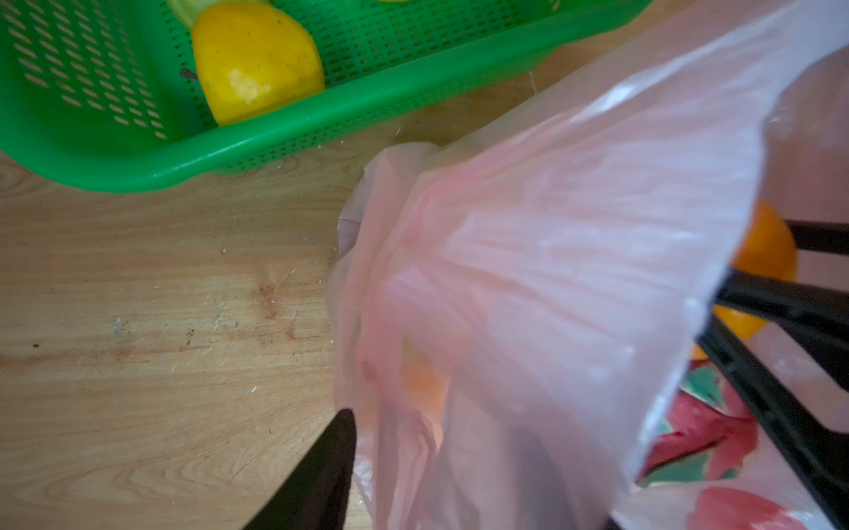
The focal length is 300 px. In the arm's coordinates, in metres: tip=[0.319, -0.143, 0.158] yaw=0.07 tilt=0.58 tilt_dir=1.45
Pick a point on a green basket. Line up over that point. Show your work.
Green basket: pixel (107, 124)
Going straight down, the gripper lands at: (406, 343)
Error right in the picture ≈ -0.174 m
Error up in the picture ≈ 0.130 m
Picture right, in the arm's axes = (cos(yaw), sin(yaw)) = (cos(0.07), sin(0.07)) = (0.998, 0.070)
Picture up, in the arm's axes = (-sin(yaw), cos(yaw)) = (-0.070, 0.998)
Move = error right × picture right + error up × picture up = -0.174 × (0.998, 0.070) + 0.130 × (-0.070, 0.998) = (-0.183, 0.118) m
Target = tip + move = (0.319, -0.143) + (-0.183, 0.118) = (0.136, -0.025) m
Length of the move = √((-0.183)² + 0.118²) = 0.218 m
Lined up before the move (within 0.02 m)? 0.218 ≥ 0.02, so no
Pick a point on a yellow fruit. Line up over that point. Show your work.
Yellow fruit: pixel (258, 61)
Going straight down, the gripper lands at: (406, 343)
Error right in the picture ≈ -0.085 m
Error up in the picture ≈ 0.156 m
Picture right, in the arm's axes = (cos(yaw), sin(yaw)) = (cos(0.07), sin(0.07)) = (0.998, 0.070)
Picture up, in the arm's axes = (-sin(yaw), cos(yaw)) = (-0.070, 0.998)
Move = error right × picture right + error up × picture up = -0.085 × (0.998, 0.070) + 0.156 × (-0.070, 0.998) = (-0.096, 0.150) m
Target = tip + move = (0.319, -0.143) + (-0.096, 0.150) = (0.223, 0.007) m
Length of the move = √((-0.096)² + 0.150²) = 0.178 m
Lined up before the move (within 0.02 m)? 0.178 ≥ 0.02, so no
